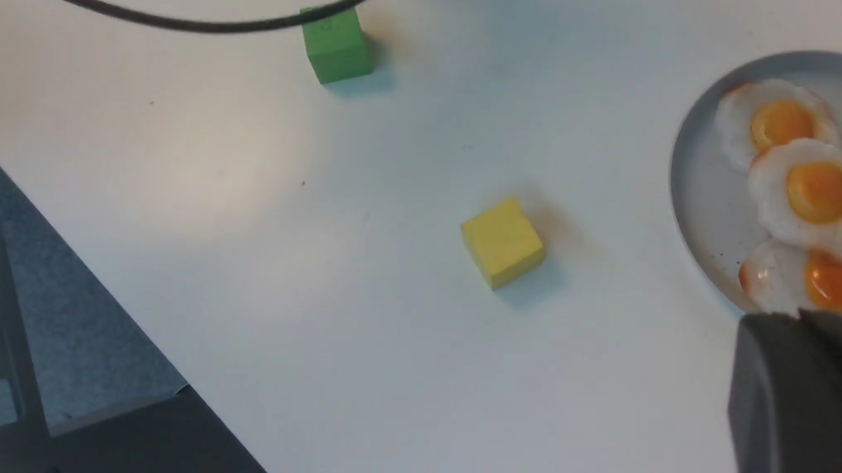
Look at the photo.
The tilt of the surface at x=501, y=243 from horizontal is 6°.
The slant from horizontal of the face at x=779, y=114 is 9°.
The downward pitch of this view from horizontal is 71°.
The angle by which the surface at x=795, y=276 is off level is 5°.
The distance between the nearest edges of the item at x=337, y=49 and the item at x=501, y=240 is 135 mm.
